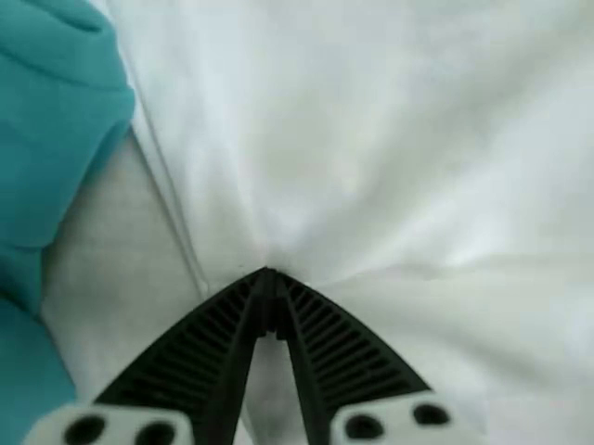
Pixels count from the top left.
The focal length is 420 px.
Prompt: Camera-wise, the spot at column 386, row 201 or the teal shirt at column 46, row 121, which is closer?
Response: The teal shirt at column 46, row 121

